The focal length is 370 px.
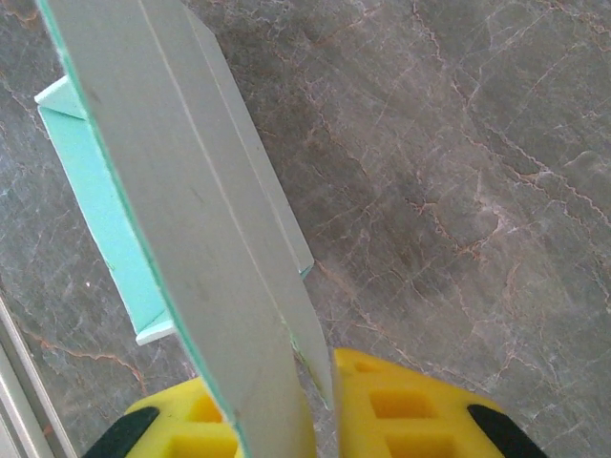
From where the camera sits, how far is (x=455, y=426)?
5.8cm

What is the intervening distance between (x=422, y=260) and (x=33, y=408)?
0.30m

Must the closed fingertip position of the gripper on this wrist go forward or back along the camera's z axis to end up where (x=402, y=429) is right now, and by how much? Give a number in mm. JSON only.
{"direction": "back", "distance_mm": 35}

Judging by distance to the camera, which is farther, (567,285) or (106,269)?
(106,269)

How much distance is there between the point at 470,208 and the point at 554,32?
9.4 centimetres

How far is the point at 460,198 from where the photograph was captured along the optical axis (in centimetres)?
19.8

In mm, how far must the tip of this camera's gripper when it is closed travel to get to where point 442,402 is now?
36

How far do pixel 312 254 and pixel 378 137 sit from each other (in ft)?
0.25

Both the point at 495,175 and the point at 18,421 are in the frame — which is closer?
the point at 495,175

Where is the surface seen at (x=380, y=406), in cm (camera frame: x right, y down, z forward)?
(1.4, 3.5, 7.1)

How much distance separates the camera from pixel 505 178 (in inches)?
7.55

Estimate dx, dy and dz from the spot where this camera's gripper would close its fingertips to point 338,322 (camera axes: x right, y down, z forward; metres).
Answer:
(0.017, 0.021, 0.126)

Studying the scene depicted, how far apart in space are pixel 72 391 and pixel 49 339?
0.04m

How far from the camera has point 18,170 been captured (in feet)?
0.88

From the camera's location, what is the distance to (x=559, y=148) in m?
0.18

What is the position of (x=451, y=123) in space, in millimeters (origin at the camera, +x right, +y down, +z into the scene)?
(75, -54, 196)

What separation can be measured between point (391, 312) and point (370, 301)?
13mm

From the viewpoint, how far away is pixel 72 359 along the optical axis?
27.0 cm

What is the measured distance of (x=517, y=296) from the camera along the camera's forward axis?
19.5cm

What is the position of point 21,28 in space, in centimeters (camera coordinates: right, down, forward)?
(-20.0, -13.7, 25.7)

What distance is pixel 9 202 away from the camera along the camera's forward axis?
0.896ft

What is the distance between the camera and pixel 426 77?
19.7 centimetres

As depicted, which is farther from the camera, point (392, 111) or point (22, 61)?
point (22, 61)

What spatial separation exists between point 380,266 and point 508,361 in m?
0.08

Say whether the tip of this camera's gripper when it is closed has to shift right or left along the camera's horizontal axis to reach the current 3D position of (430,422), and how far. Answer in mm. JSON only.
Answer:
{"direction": "right", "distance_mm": 19}
